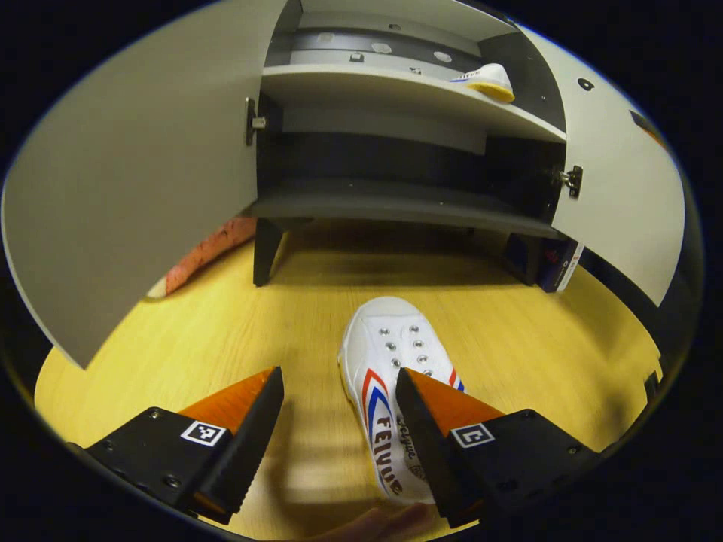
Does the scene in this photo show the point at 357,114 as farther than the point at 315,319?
Yes

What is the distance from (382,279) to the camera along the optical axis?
36.1cm

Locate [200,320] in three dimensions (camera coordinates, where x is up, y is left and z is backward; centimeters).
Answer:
(-6.9, 19.8, -24.4)

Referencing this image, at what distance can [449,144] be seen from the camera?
458mm

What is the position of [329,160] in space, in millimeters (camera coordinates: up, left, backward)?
(263, 63, -452)

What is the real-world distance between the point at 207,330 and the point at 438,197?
1.289 feet

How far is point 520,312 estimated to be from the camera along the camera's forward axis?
312 mm

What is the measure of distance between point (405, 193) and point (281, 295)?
25.7 cm

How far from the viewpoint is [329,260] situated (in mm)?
398

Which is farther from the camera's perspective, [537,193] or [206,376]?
[537,193]

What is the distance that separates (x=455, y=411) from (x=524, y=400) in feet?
0.573

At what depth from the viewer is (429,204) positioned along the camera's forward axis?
304 millimetres

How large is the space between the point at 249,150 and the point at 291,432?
12.09 inches

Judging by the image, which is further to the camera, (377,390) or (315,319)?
(315,319)

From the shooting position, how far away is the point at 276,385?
13.0 centimetres

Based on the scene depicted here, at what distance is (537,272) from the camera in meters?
0.371

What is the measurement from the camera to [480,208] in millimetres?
329

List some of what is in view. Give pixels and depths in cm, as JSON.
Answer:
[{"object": "white shoe", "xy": [387, 391], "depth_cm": 14.9}, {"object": "floor", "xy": [221, 339], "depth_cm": 22.4}]
